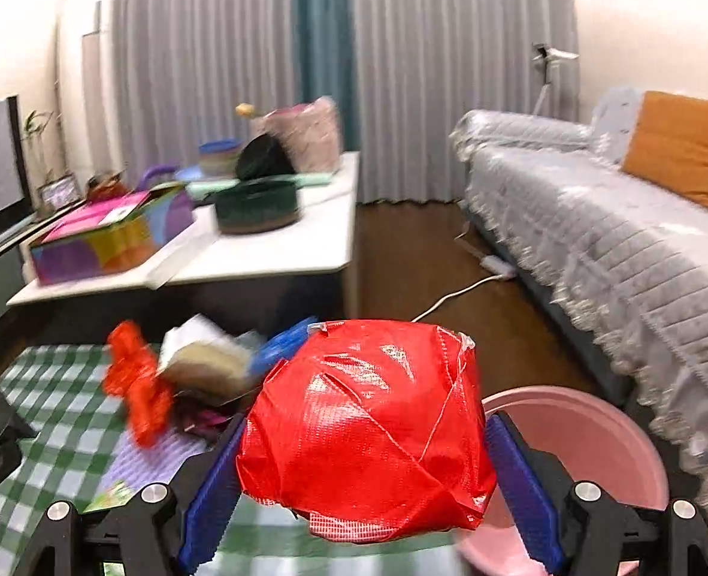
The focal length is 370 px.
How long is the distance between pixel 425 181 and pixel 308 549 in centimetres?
223.1

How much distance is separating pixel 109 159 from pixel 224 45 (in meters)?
0.955

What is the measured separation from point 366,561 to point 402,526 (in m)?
0.181

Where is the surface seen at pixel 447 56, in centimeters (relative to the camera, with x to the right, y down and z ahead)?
(53.4, -140.7, 184.1)

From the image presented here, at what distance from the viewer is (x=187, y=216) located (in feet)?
2.032

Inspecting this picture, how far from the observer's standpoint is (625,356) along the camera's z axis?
55.7 centimetres

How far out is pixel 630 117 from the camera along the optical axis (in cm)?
118.3

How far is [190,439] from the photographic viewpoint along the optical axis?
11.73 inches

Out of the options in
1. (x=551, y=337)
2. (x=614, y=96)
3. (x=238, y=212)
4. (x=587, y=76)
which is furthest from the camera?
(x=587, y=76)

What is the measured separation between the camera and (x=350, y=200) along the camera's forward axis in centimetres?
67.9

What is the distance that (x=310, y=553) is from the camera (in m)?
0.213

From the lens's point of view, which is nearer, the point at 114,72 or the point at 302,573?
the point at 302,573

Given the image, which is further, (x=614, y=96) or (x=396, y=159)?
(x=396, y=159)

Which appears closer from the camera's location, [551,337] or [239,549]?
[239,549]

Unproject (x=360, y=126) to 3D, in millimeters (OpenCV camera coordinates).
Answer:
(30, -975, 2067)

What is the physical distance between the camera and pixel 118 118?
1.842m

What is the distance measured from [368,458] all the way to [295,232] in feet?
1.504

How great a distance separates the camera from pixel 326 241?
475mm

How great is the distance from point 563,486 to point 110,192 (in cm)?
72.3

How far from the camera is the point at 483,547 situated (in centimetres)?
44.1

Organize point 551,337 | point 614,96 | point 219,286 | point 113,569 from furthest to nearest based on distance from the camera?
point 614,96
point 551,337
point 219,286
point 113,569

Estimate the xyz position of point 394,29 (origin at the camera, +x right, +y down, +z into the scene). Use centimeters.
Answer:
(21.6, -154.5, 178.5)

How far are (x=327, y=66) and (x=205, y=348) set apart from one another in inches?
80.07
